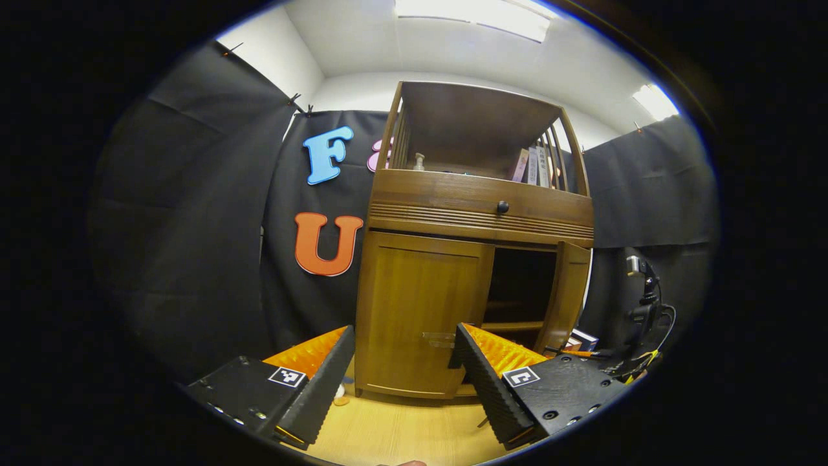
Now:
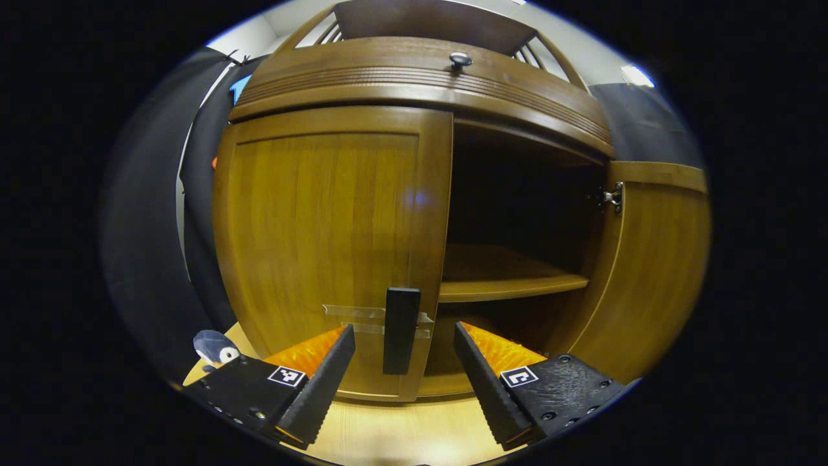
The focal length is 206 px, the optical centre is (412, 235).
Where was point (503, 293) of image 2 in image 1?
[513, 329]
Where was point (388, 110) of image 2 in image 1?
[464, 242]
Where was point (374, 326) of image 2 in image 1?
[447, 343]
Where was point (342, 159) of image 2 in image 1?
[443, 267]
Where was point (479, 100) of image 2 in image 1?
[509, 235]
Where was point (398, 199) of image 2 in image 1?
[467, 286]
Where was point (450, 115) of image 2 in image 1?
[494, 245]
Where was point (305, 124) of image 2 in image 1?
[424, 247]
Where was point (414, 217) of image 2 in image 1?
[473, 294]
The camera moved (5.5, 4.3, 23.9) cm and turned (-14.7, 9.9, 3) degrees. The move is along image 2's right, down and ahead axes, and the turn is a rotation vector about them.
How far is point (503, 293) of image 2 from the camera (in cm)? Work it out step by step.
Same point in image 1: (513, 329)
Lens distortion: too large to triangulate
Estimated depth ~ 21.7 cm
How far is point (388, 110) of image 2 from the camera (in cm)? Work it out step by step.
Same point in image 1: (464, 242)
Lens distortion: too large to triangulate
Estimated depth ~ 15.7 cm
